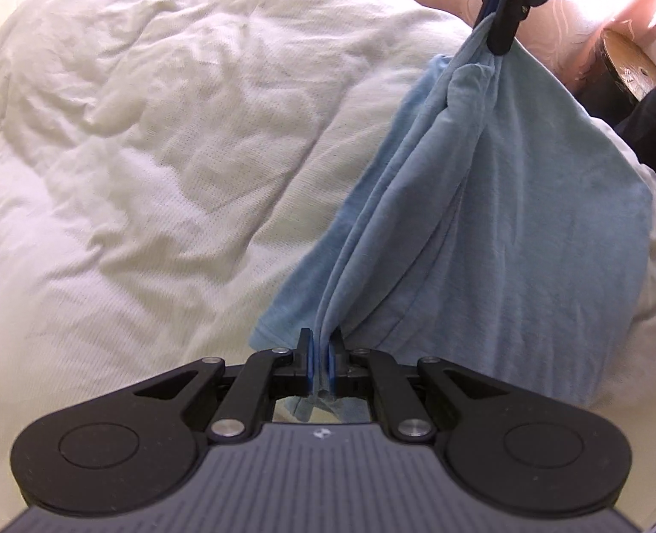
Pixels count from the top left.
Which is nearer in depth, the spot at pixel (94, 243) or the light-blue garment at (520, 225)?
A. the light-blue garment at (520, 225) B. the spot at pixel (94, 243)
A

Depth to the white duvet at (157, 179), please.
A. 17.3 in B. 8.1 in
B

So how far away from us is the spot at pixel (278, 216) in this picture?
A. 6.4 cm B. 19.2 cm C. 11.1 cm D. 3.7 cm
B

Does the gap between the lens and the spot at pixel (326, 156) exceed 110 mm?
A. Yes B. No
A

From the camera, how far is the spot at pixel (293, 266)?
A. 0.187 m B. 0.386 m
A

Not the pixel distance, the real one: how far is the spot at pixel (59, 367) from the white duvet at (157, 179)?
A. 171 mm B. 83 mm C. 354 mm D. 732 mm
A

